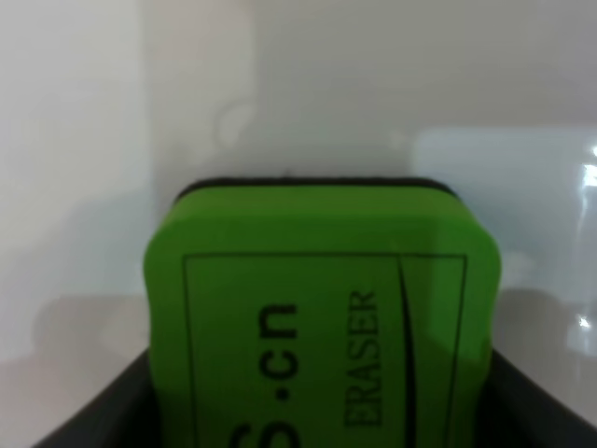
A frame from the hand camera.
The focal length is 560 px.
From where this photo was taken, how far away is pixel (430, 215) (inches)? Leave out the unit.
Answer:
3
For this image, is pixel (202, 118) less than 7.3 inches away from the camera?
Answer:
yes
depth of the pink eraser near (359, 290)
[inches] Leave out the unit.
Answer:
can't see any pink eraser
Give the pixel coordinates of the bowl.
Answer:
not found
